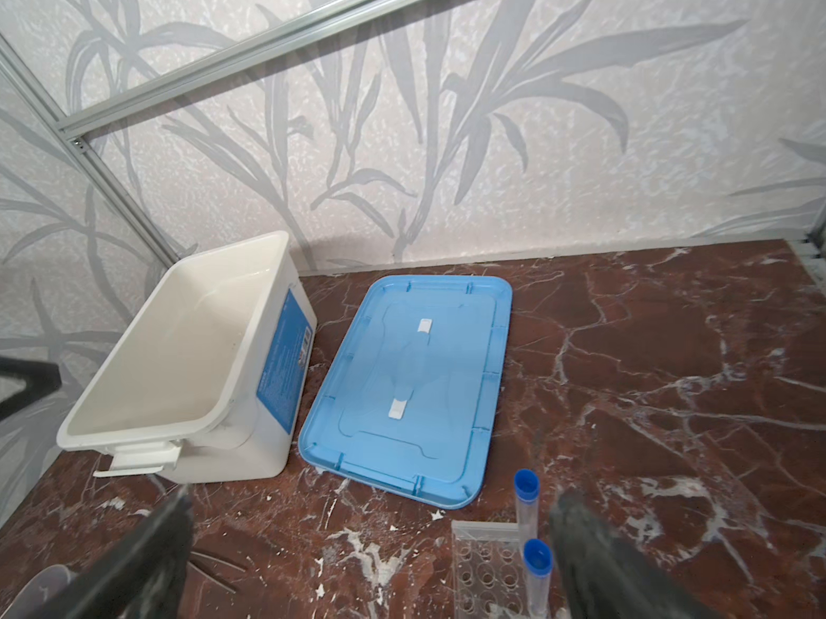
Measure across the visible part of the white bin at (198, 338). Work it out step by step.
Real size ≈ 26.6 cm
Endpoints: (120, 338), (304, 378)
Size in pixels = √((304 − 120)² + (378 − 338)²) = 188 px
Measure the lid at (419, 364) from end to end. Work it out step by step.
Real size ≈ 33.3 cm
Endpoints: (381, 488), (447, 276)
Size in pixels = √((447 − 381)² + (488 − 276)²) = 222 px
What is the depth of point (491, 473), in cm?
39.6
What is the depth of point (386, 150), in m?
0.59
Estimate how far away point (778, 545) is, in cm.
29.1
